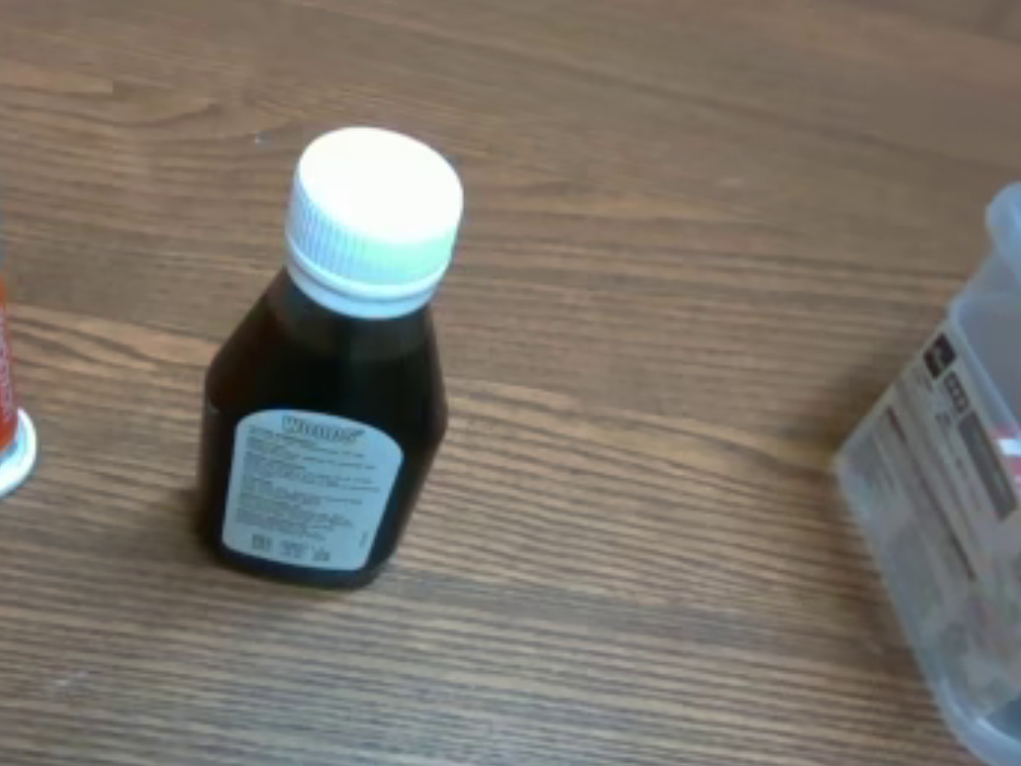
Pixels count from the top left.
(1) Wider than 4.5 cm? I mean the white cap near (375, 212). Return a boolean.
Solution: false
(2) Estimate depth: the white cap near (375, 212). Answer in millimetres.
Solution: 159 mm
